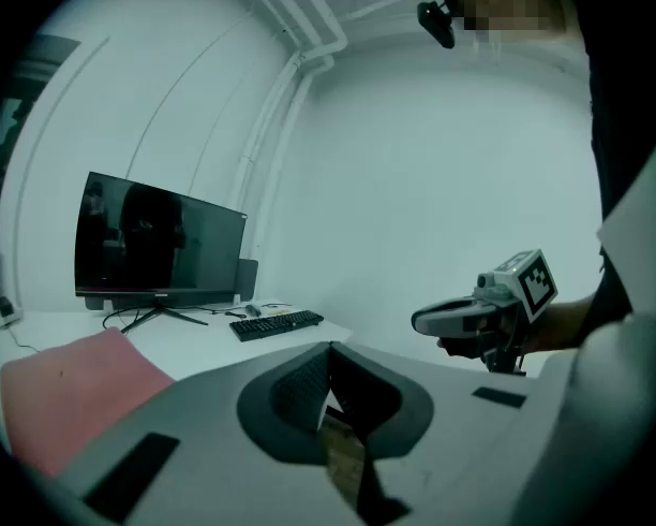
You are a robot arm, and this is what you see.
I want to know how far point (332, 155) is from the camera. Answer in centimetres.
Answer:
Approximately 95.0 cm.
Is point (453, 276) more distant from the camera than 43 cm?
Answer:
Yes
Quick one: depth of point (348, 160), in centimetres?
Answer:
Around 89.7 cm.
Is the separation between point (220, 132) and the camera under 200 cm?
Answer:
Yes
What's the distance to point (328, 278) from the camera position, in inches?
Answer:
36.7 in from the camera.
